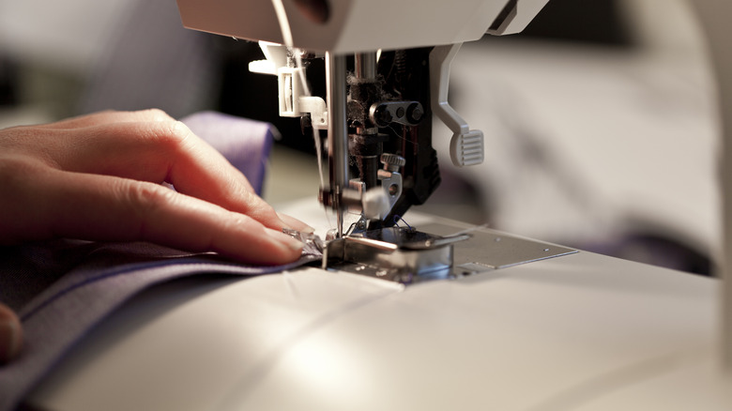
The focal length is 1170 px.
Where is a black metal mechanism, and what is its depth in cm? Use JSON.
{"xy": [394, 128], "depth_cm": 37.1}
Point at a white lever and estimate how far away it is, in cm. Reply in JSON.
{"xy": [449, 115], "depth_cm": 36.1}
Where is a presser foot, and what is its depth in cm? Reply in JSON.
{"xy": [392, 253], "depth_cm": 34.5}
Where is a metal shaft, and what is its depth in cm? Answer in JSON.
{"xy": [337, 131], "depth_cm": 34.3}
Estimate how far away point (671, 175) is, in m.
0.471
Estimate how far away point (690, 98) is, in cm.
45.6
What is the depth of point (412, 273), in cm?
34.0
